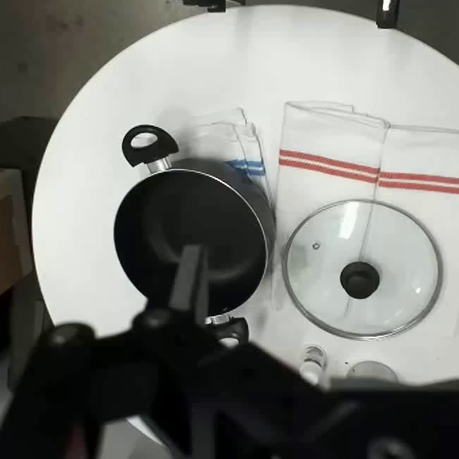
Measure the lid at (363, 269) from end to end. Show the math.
Actual size ~ 24.8 cm
Endpoints: (283, 269), (440, 269)
Size in the image = 440 - 283 = 157 px
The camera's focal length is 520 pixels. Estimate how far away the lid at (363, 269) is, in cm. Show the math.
Distance from the camera = focal length * actual size / size in the image = 520 * 24.8 / 157 = 82.1 cm
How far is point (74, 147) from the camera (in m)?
0.90
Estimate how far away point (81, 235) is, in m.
0.97
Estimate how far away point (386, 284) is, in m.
0.83
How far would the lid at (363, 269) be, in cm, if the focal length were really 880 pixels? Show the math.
Distance from the camera = focal length * actual size / size in the image = 880 * 24.8 / 157 = 139.0 cm
